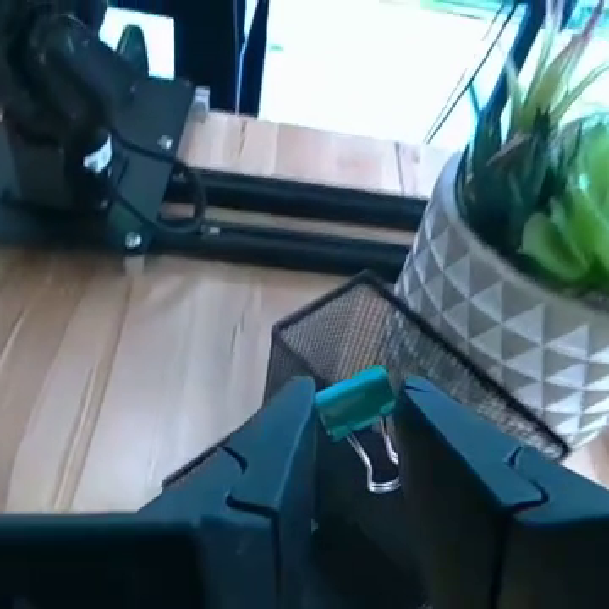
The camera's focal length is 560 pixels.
(1) Poking the white faceted pot at column 569, row 322 so it moves toward the image's vertical centre line: left or right side?
Solution: right
(2) Suppose a leash fixed at the camera lets a toy go as far as the small teal binder clip at column 352, row 398 at most. Could the toy get to the black frame rail at column 281, row 247?
Solution: no
(3) For the slowest grab of the white faceted pot at column 569, row 322, should the gripper parked at the left or right edge of the picture be used?
Solution: left
